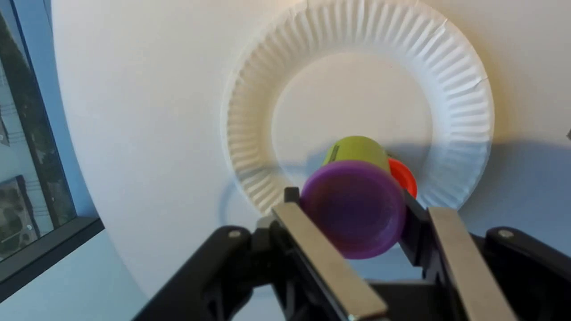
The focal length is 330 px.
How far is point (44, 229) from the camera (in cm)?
133.9
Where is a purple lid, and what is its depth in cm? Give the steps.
Location: (351, 201)
Endpoints: (322, 166), (393, 244)
Apparent size = sqrt((393 - 322)**2 + (244 - 166)**2) = 105 px
True size ~ 4.8 cm
Distance from the camera = focal length * true size / apparent size = 330 * 4.8 / 105 = 15.1 cm
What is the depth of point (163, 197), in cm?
35.5
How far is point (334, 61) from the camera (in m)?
0.27
